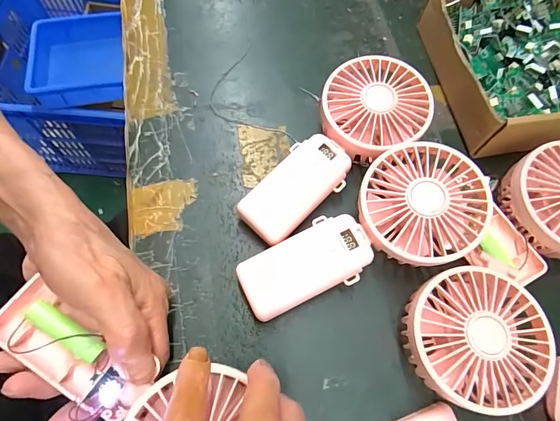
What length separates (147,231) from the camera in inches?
11.36

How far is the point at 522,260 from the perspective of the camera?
0.277 meters

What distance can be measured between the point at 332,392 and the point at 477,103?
0.260 m

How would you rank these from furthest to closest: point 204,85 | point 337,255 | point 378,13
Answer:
point 378,13 > point 204,85 > point 337,255

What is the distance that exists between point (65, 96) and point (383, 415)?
802 mm

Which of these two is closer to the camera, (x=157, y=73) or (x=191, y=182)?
(x=191, y=182)

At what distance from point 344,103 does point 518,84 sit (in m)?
0.144

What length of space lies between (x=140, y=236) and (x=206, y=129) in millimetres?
111

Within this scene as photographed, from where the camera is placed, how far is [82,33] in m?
0.829

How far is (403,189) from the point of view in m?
0.254

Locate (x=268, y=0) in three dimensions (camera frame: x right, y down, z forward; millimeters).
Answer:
(-13, -228, 390)

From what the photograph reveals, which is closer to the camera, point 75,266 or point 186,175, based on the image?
point 75,266

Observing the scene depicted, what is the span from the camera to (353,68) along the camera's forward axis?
1.002 feet

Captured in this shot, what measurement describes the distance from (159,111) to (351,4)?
237mm

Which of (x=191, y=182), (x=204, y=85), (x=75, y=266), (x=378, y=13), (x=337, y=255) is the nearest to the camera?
(x=75, y=266)

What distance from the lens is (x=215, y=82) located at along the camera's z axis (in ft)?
1.117

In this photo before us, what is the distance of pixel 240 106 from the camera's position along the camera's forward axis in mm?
335

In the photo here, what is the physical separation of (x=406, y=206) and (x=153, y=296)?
17.8 centimetres

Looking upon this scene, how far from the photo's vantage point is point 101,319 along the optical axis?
0.643 ft

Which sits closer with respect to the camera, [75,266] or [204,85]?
[75,266]

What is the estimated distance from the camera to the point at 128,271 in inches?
8.46

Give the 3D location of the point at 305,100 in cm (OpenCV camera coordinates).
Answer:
(2.4, -10.4, 33.8)

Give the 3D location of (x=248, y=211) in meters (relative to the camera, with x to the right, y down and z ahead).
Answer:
(-0.024, 0.001, 0.272)
